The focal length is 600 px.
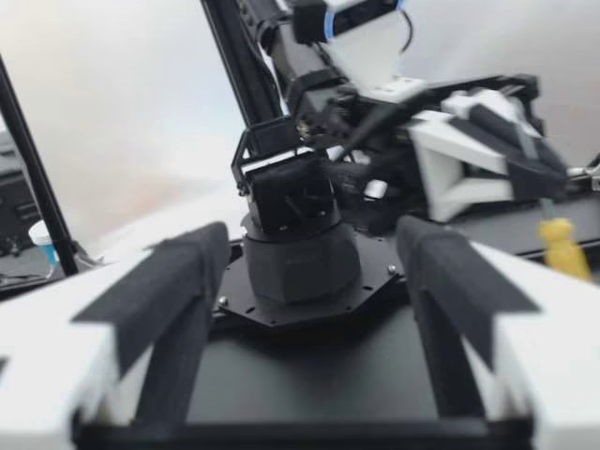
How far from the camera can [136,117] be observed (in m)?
0.799

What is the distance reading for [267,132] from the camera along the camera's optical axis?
583mm

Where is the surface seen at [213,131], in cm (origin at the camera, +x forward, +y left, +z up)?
(82.1, 11.5, 14.0)

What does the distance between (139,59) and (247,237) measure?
0.300 m

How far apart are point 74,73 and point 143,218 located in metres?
0.221

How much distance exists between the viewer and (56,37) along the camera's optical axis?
0.742m

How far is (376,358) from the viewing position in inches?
22.07

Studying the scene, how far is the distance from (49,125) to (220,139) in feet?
0.733

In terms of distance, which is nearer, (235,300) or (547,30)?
(235,300)

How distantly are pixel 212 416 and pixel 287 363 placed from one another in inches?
3.62

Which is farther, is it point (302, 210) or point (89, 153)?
point (89, 153)

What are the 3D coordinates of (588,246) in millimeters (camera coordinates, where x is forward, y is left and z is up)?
(655, -320, -14)

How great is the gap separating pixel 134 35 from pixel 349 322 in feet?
1.471

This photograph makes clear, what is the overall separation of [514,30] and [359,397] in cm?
55.8

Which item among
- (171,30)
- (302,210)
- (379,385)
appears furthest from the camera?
(171,30)

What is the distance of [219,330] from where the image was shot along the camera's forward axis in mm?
653

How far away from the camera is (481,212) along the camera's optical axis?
0.810m

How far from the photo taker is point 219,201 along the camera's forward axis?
86.8 cm

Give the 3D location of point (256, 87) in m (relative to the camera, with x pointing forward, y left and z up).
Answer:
(0.654, 0.044, 0.160)

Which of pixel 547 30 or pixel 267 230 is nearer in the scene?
pixel 267 230

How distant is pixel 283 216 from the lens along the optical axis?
625 millimetres

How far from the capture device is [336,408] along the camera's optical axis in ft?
1.670

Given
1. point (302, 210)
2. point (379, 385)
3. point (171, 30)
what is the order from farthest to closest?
point (171, 30)
point (302, 210)
point (379, 385)
